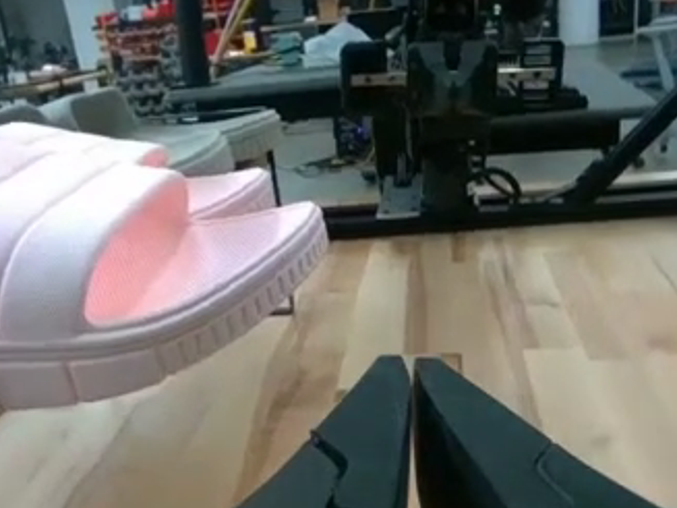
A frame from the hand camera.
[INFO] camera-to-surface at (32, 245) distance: 0.177m
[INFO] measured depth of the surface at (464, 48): 0.539m
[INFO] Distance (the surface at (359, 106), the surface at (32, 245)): 0.443m
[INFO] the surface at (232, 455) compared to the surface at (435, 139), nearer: the surface at (232, 455)
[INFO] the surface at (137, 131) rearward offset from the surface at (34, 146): 0.274m
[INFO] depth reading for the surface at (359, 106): 0.591m
